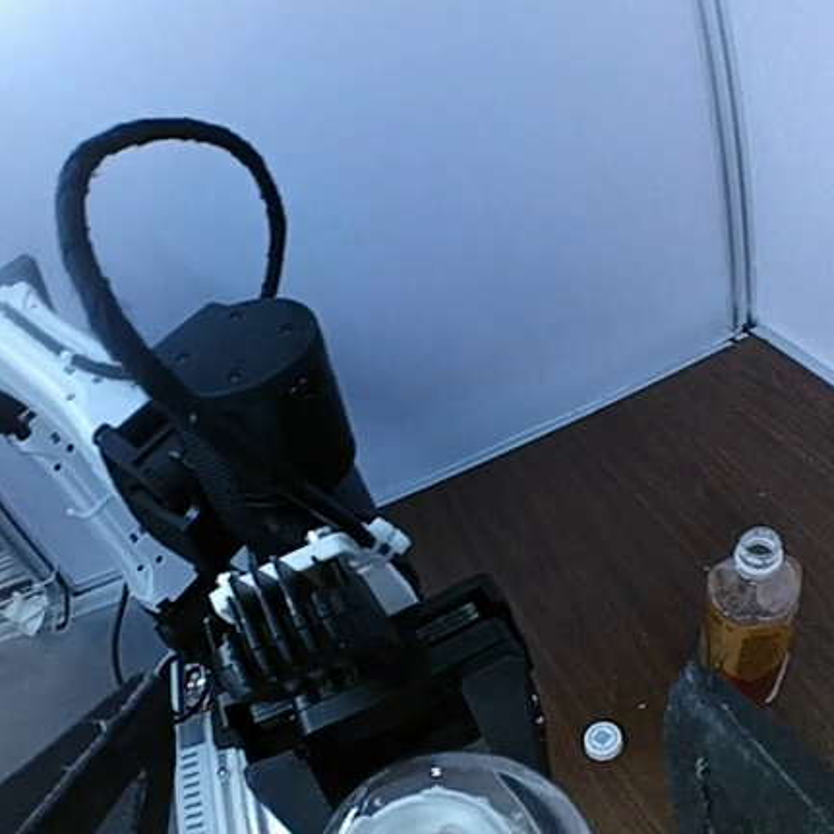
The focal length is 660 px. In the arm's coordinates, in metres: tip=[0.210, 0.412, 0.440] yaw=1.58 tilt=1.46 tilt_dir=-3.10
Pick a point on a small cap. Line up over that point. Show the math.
Small cap: at (604, 738)
Where the gripper would land: (452, 767)
Gap right in the image ≈ 0.034 m
Gap up in the image ≈ 0.184 m
Image right, in the arm's axes = (cos(yaw), sin(yaw)) = (cos(1.58), sin(1.58)) = (-0.009, 1.000)
Image up, in the arm's axes = (-sin(yaw), cos(yaw)) = (-1.000, -0.009)
Move = gap right × image right + gap up × image up = 0.034 × (-0.009, 1.000) + 0.184 × (-1.000, -0.009) = (-0.184, 0.032) m
New position = tip + move = (0.210, 0.412) + (-0.184, 0.032) = (0.026, 0.444) m
Distance to move = √((-0.184)² + 0.032²) = 0.187 m
Lined up to begin with (within 0.02 m)? 0.187 ≥ 0.02, so no
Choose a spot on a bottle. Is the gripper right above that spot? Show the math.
Bottle: at (755, 583)
Where the gripper would land: (452, 767)
Gap right in the image ≈ 0.147 m
Gap up in the image ≈ 0.189 m
Image right, in the arm's axes = (cos(yaw), sin(yaw)) = (cos(1.58), sin(1.58)) = (-0.009, 1.000)
Image up, in the arm's axes = (-sin(yaw), cos(yaw)) = (-1.000, -0.009)
Move = gap right × image right + gap up × image up = 0.147 × (-0.009, 1.000) + 0.189 × (-1.000, -0.009) = (-0.190, 0.145) m
New position = tip + move = (0.210, 0.412) + (-0.190, 0.145) = (0.020, 0.557) m
Distance to move = √((-0.190)² + 0.145²) = 0.239 m
Lined up (within 0.02 m)? 0.239 ≥ 0.02, so no
